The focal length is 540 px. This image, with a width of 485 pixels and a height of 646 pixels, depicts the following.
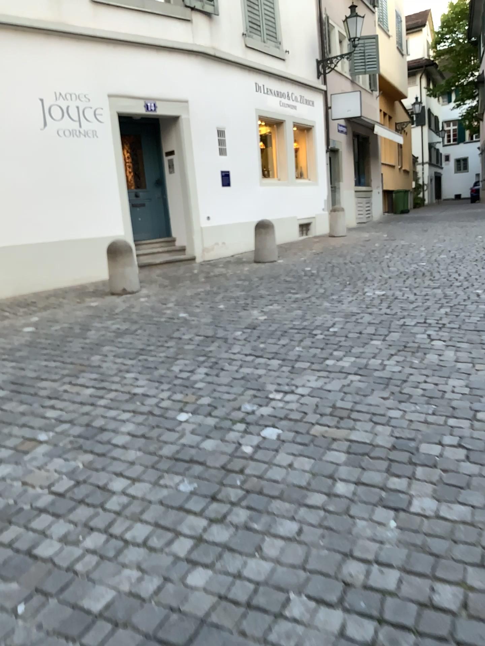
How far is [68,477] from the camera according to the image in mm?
2531

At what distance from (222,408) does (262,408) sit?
0.24m

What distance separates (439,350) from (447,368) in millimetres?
356

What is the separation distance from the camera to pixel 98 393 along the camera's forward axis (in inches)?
140

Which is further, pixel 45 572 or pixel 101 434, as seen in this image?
pixel 101 434

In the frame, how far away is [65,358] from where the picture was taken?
4.31 meters

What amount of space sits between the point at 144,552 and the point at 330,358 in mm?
2198

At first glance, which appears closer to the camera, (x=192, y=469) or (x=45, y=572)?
(x=45, y=572)

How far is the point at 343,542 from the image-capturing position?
195 centimetres

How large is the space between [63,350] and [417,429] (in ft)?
9.75

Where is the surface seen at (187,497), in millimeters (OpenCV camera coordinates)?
(-232, 774, 2311)

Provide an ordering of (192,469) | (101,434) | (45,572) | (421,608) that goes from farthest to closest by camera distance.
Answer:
(101,434)
(192,469)
(45,572)
(421,608)

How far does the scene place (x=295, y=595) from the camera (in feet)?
5.64

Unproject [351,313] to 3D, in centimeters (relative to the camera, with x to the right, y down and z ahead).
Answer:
(100, -3, 495)

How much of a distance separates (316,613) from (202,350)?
2687 mm

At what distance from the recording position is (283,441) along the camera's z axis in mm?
2723

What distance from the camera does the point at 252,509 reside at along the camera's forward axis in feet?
7.18

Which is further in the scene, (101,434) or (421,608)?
(101,434)

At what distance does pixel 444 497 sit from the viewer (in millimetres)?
2168

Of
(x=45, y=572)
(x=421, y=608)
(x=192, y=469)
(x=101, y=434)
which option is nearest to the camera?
(x=421, y=608)

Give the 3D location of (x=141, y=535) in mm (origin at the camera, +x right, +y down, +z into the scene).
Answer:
(-384, 842, 2082)

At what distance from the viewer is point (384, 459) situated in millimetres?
2479

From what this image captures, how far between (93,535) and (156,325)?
297 cm
